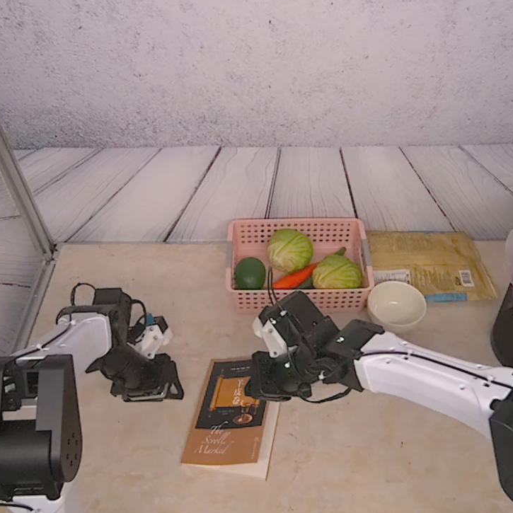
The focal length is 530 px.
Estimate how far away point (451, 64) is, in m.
0.954
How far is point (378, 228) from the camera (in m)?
1.239
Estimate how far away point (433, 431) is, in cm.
93.9
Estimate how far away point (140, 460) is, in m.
0.909
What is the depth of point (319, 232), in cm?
119.4
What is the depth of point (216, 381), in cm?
98.9
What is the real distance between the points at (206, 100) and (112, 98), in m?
0.176
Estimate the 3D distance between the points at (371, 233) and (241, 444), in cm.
58.8
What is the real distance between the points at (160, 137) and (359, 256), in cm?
47.7
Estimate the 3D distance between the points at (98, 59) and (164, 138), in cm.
18.8
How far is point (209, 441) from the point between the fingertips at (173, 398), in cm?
10.4
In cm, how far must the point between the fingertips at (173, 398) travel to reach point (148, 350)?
11.5
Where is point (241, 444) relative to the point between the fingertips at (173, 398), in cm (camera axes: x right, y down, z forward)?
12.5, 6.2, -7.0
